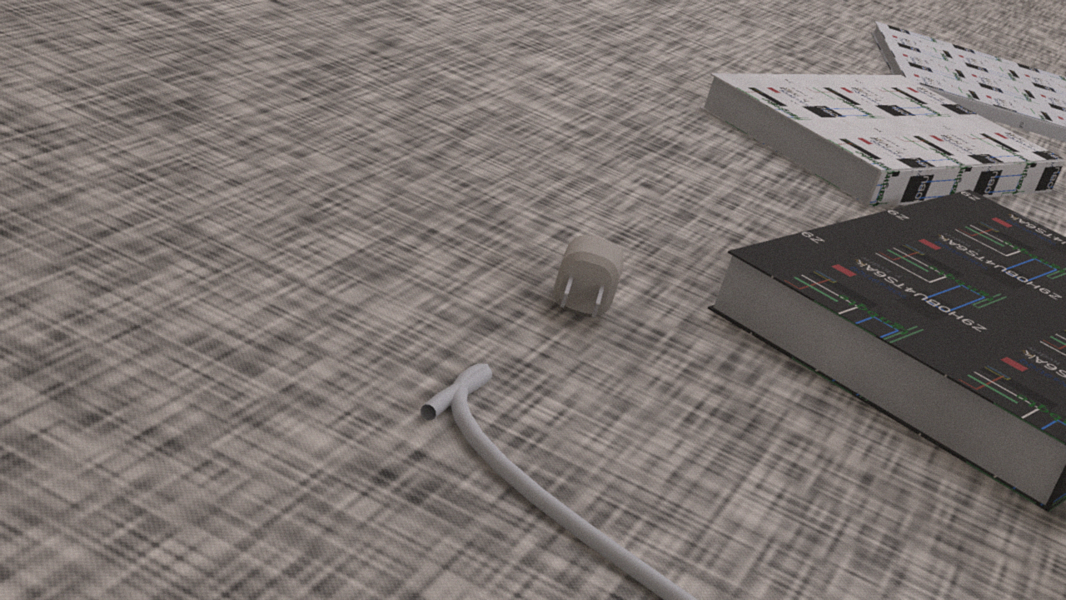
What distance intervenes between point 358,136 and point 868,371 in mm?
265

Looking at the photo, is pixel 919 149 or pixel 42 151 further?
pixel 919 149

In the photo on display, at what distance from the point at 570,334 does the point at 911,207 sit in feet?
0.822

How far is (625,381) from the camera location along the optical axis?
582mm

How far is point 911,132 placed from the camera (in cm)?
92.7

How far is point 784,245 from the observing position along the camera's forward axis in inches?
26.66

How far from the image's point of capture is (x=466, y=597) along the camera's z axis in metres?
0.436

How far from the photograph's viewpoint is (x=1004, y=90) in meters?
1.154

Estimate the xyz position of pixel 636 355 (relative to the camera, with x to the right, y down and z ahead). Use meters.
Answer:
(0.040, 0.022, 0.604)

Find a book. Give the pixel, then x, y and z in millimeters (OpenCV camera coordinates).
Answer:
[880, 137], at (201, -94, 898)

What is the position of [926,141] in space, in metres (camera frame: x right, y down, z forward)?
(0.232, -0.094, 0.918)

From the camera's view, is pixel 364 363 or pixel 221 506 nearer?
pixel 221 506

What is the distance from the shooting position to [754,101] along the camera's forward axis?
35.49 inches

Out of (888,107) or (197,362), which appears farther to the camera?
(888,107)

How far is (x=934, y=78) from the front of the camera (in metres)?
1.125

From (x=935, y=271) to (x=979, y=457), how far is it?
128 mm

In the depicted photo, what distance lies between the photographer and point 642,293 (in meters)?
0.659

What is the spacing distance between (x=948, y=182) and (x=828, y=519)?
410 mm
